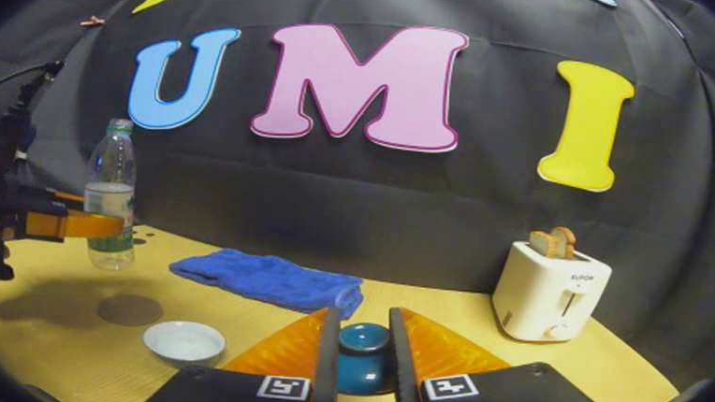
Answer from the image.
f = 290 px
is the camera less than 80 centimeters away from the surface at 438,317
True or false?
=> True
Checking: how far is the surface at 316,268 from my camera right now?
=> 54.6 centimeters
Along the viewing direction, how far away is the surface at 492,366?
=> 7.2 centimeters
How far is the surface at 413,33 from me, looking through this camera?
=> 41.3 centimeters
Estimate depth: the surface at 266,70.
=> 46.9 centimeters
